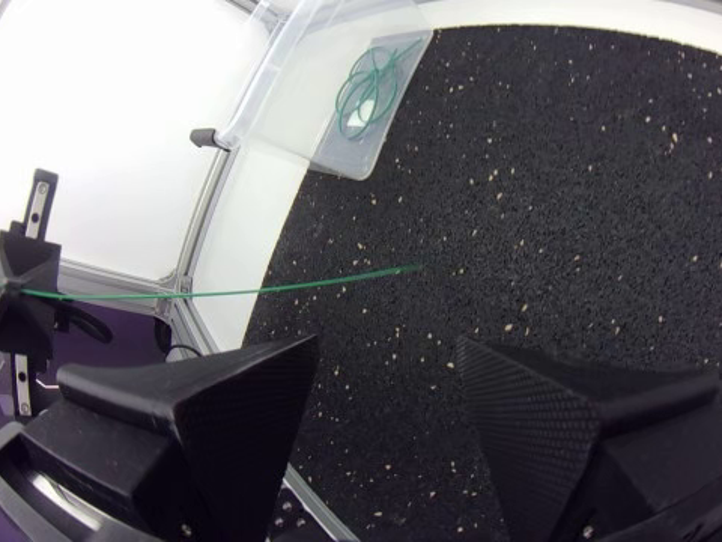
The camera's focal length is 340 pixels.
Please tell me the depth of the spot at (403, 455) as seen from the camera. It's about 28.4 cm away.
Please tell me the depth of the spot at (528, 331) as seen from the camera. About 23.3 cm from the camera.
Compute the depth of the spot at (325, 506) in camera coordinates. The camera is 33.5 cm from the spot at (325, 506).
